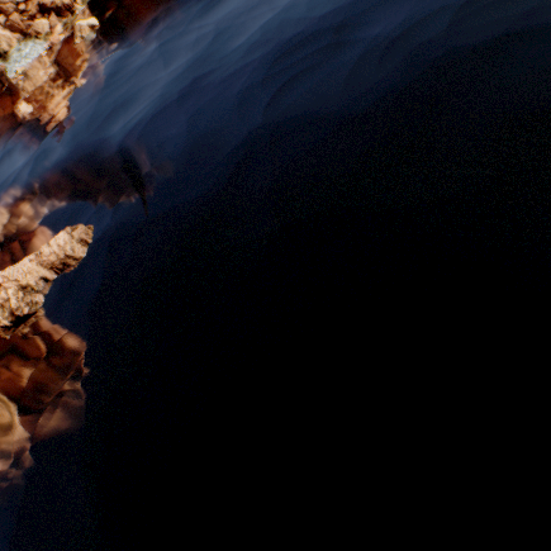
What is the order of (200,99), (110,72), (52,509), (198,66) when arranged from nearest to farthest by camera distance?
(52,509)
(200,99)
(198,66)
(110,72)

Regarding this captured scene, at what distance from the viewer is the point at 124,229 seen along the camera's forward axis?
626 inches

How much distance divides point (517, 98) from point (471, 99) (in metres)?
1.16

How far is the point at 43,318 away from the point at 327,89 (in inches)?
518

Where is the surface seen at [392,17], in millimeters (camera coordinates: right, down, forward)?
(4371, -9459, 15818)

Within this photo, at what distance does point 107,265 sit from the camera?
15.1 meters

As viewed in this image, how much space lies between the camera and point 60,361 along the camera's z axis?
13193 millimetres

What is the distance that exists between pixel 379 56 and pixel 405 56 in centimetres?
107

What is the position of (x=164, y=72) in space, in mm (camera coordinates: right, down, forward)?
(-5942, -10754, 23297)

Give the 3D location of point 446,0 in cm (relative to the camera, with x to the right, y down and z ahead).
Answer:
(598, -943, 1479)

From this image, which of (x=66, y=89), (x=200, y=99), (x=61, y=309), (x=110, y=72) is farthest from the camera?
(x=66, y=89)

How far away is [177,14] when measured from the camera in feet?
91.1

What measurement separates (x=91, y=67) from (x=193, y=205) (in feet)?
70.2

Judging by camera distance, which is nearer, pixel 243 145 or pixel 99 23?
pixel 243 145

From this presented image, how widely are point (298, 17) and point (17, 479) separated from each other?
20.8 meters

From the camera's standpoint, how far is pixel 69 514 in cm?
962

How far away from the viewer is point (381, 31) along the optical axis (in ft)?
51.1

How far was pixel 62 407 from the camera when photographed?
39.0ft

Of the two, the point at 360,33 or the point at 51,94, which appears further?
the point at 51,94

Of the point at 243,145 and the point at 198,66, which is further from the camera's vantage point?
the point at 198,66

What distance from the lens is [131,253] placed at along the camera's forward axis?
48.5ft

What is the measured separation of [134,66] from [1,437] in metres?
22.1

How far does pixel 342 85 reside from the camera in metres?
14.8
